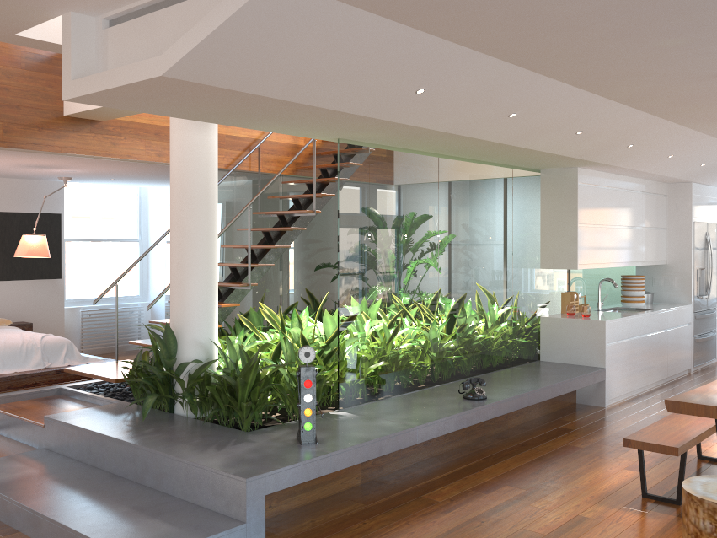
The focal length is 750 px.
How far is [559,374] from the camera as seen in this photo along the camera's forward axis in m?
6.62

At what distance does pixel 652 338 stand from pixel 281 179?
4.30m

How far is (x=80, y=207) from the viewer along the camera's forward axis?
10.4 metres

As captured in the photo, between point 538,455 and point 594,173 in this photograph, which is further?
point 594,173

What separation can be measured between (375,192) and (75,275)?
628cm

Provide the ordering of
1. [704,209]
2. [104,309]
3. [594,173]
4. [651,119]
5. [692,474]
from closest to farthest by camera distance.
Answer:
[692,474] → [651,119] → [594,173] → [704,209] → [104,309]

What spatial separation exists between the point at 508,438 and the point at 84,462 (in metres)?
3.13

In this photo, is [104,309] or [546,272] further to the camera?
[104,309]

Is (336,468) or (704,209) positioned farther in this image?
(704,209)

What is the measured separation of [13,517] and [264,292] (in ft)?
13.4

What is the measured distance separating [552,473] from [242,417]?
209 cm

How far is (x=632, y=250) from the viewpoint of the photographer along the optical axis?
8148mm

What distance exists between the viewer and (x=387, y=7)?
3110 millimetres

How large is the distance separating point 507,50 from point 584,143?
8.02 ft

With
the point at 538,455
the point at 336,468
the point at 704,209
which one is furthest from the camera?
the point at 704,209

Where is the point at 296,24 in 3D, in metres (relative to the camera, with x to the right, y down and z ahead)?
(-0.26, -1.03, 3.13)

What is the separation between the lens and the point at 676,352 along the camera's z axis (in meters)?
8.47

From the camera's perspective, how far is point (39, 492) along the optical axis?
422cm

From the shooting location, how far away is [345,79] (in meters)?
3.76

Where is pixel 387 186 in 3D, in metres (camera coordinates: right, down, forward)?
(0.22, -0.62, 5.58)

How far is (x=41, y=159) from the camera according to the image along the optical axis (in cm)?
729

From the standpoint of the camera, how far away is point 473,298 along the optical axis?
6512 mm

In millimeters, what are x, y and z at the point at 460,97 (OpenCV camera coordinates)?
(602, -1012, 4375)
